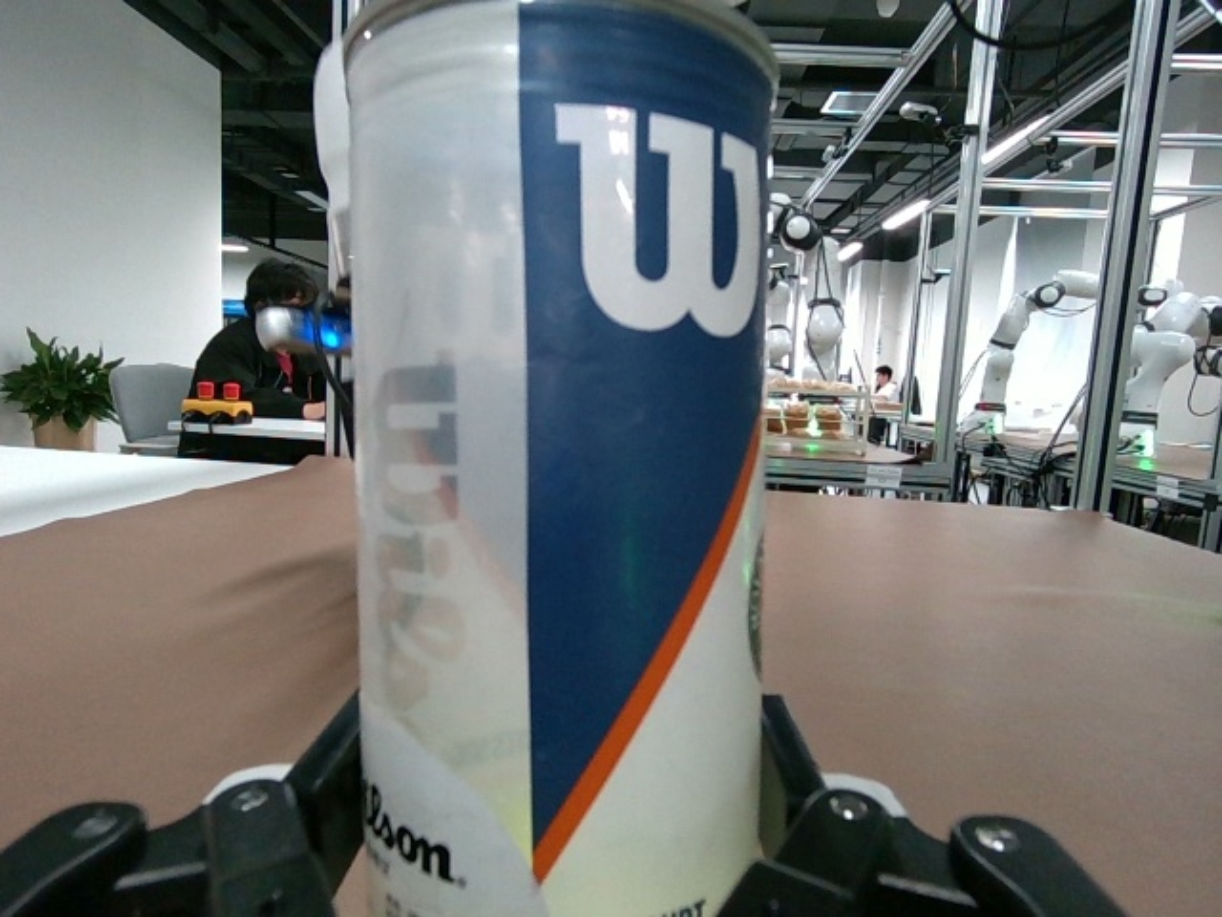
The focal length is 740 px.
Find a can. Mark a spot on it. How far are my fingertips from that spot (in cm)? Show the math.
Where the fingertips would meet: pixel (570, 746), depth ≈ 16.4 cm
Can: pixel (554, 440), depth ≈ 9.8 cm
Ahead = object depth - fingertip depth = 9.8 - 16.4 = -6.6 cm
Right of the fingertips ≈ 0.2 cm
Down from the fingertips ≈ -6.6 cm
Total distance = √(ahead² + right² + down²) = √((-6.6)² + 0.2² + (-6.6)²) = 9.3 cm
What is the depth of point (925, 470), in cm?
176.2
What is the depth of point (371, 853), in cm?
11.6
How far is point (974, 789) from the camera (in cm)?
30.6
